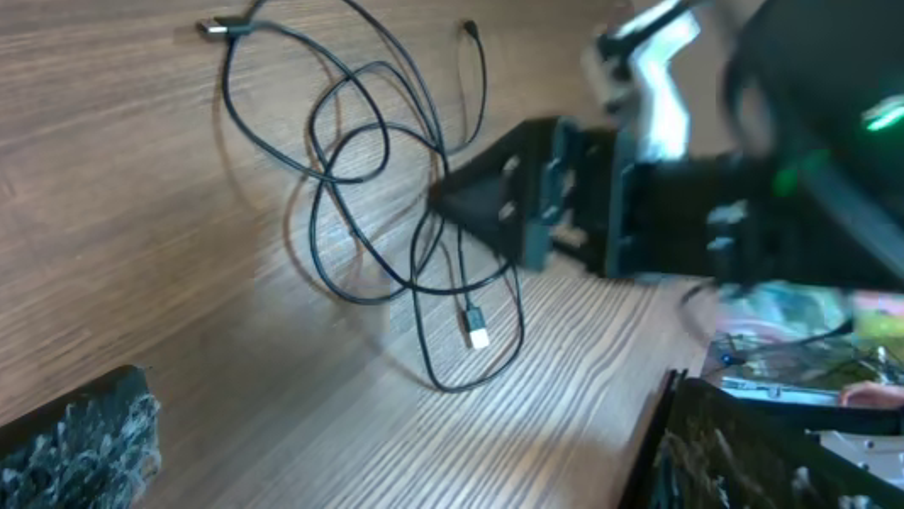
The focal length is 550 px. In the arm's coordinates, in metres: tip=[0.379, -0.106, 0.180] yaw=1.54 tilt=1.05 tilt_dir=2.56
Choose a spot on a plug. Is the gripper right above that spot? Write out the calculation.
Plug: at (475, 321)
Where the gripper would land: (97, 408)
Error right in the image: about 0.253 m
Error up in the image: about 0.069 m
Image right, in the arm's axes = (cos(yaw), sin(yaw)) = (cos(1.54), sin(1.54)) = (0.031, 1.000)
Image up, in the arm's axes = (-sin(yaw), cos(yaw)) = (-1.000, 0.031)
Move = error right * image right + error up * image up = 0.253 * (0.031, 1.000) + 0.069 * (-1.000, 0.031) = (-0.061, 0.255) m
Target = tip + move = (0.379, -0.106) + (-0.061, 0.255) = (0.318, 0.149) m
Distance to move = sqrt((-0.061)^2 + 0.255^2) = 0.262 m
Lined up (within 0.02 m)? 0.262 >= 0.02, so no
